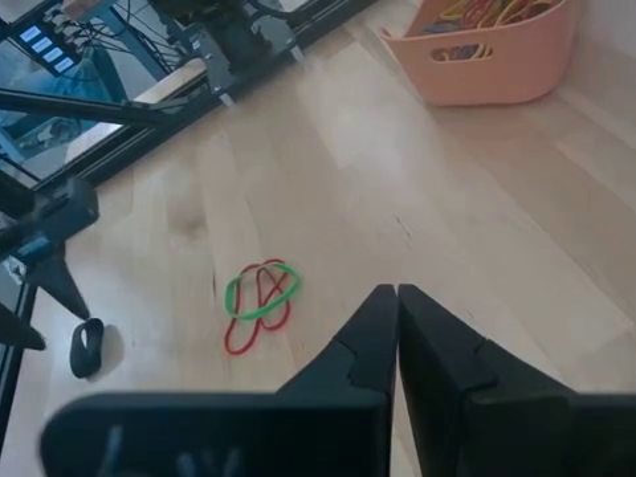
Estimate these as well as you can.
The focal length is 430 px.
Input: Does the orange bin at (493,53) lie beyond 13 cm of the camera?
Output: yes
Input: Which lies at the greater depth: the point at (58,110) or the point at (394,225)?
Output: the point at (58,110)
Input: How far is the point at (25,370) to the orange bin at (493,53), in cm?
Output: 50.8 cm
